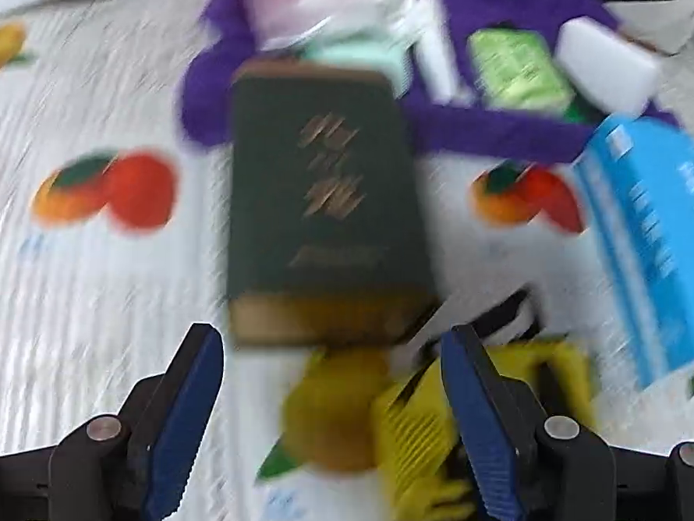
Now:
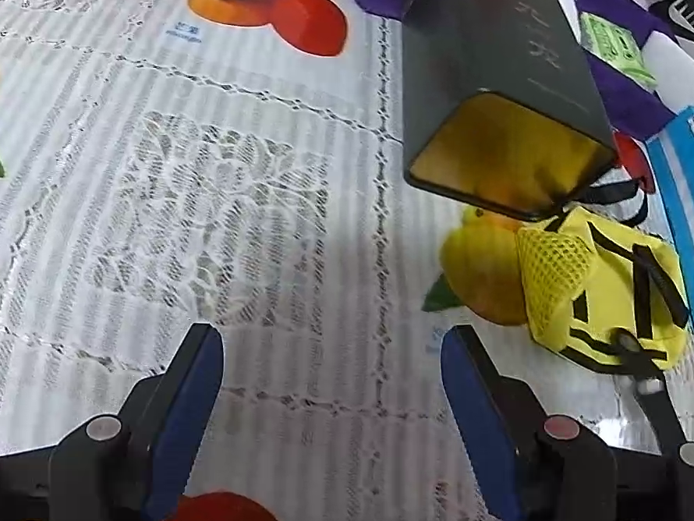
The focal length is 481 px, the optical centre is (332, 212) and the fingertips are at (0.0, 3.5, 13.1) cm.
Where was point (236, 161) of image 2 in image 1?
[83, 377]
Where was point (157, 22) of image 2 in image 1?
[11, 239]
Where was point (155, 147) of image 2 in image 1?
[24, 377]
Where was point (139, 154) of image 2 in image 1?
[14, 386]
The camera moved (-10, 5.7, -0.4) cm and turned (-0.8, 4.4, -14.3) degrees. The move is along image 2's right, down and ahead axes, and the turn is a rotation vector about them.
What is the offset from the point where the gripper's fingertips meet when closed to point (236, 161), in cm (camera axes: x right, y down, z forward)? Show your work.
Match in image 1: (83, 377)
Lens distortion: too large to triangulate
Depth by eye: about 17.7 cm
Right of the camera = (x - centre x) * depth / focal length = (236 - 332) * 17.7 / 481 = -3.5 cm
Down from the camera = (y - centre y) * depth / focal length = (161 - 212) * 17.7 / 481 = -1.9 cm
Offset = (right, down, depth) - fingertips = (-3.5, -1.9, 17.7) - (0.0, 3.5, 13.1) = (-3.5, -5.4, 4.6) cm
Between the fingers? no
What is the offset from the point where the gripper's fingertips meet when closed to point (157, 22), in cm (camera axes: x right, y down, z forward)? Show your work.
Match in image 1: (11, 239)
Lens distortion: too large to triangulate
Depth by eye: about 20.0 cm
Right of the camera: about -8.1 cm
Down from the camera: about -8.9 cm
Offset = (right, down, depth) - fingertips = (-8.1, -8.9, 20.0) - (0.0, 3.5, 13.1) = (-8.1, -12.4, 6.9) cm
Between the fingers? no
